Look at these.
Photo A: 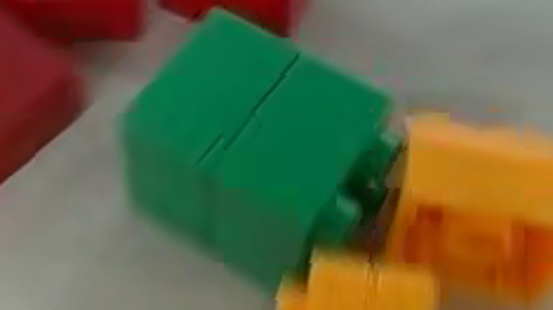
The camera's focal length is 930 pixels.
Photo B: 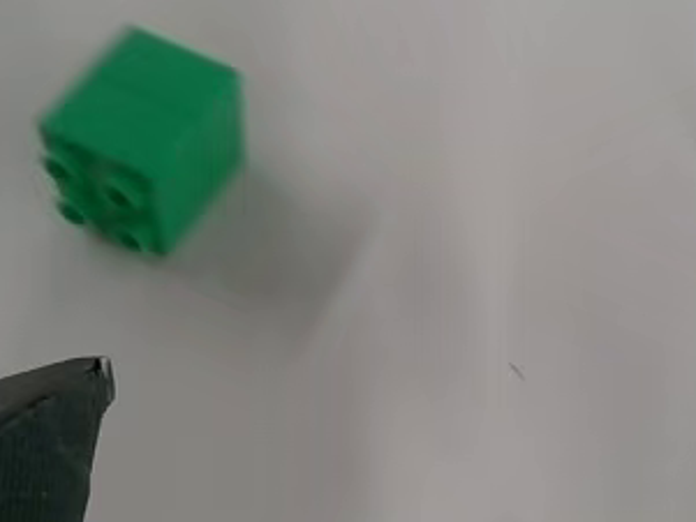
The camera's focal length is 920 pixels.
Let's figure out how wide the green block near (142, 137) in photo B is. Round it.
Approx. 0.04 metres

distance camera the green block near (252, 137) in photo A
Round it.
Approx. 0.16 metres

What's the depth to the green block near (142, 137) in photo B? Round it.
Approx. 0.19 metres

